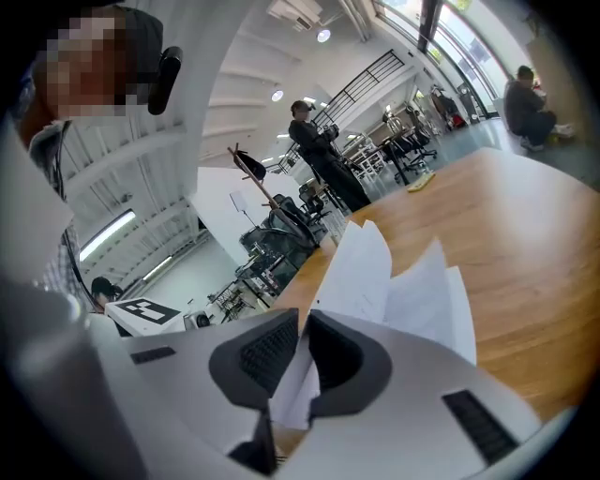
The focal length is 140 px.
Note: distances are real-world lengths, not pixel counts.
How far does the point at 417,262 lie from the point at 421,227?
14.0 centimetres

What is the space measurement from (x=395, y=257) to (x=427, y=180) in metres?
0.482

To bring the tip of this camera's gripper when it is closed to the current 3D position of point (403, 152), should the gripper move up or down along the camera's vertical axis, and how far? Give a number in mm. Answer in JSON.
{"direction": "up", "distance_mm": 1527}

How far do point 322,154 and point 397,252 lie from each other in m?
1.447

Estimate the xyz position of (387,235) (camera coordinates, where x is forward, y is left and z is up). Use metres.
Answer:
(0.421, -0.272, 0.017)

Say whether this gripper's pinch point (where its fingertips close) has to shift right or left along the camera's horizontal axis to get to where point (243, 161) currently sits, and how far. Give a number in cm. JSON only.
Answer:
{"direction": "left", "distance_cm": 46.1}

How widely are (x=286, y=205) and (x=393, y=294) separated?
95.61 inches

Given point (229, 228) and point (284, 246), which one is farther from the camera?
point (229, 228)

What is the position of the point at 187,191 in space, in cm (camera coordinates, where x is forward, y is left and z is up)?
(236.7, 239.1, 102.1)

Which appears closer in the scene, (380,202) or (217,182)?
(380,202)

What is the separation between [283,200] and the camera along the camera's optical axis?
2443mm

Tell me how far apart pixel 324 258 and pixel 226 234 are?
2.937m

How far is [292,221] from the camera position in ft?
3.091

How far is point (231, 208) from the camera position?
125.12 inches

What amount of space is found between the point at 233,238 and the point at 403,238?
3.252 metres

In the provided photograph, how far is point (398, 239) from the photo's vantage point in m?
0.362

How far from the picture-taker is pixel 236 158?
0.936 metres

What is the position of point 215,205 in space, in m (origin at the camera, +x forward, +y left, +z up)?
(2.913, 2.041, 0.815)

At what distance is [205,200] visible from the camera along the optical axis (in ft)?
9.136

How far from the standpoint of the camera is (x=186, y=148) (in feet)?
4.737

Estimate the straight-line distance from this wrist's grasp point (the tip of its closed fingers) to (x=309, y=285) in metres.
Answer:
0.411

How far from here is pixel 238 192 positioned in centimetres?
262.9

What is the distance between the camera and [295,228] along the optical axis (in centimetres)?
92.1

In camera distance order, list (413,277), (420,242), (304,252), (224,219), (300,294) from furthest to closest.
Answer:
(224,219)
(304,252)
(300,294)
(420,242)
(413,277)

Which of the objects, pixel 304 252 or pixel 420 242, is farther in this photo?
pixel 304 252

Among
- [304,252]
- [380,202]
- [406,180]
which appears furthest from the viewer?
[406,180]

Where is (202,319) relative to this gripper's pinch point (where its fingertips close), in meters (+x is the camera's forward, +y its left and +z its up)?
(0.011, 0.099, -0.028)
